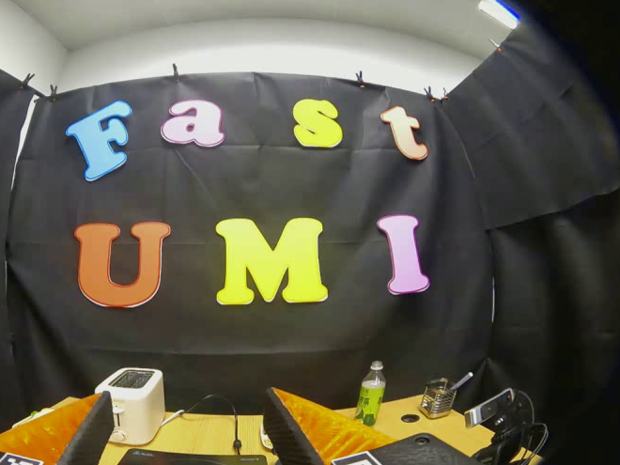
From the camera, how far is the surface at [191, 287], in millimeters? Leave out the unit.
800

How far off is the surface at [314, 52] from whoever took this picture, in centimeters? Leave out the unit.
168.6

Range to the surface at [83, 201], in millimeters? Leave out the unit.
749

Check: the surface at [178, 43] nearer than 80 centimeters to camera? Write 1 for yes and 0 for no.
0

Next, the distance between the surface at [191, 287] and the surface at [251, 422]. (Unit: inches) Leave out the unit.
18.4

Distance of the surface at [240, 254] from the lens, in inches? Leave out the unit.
34.3

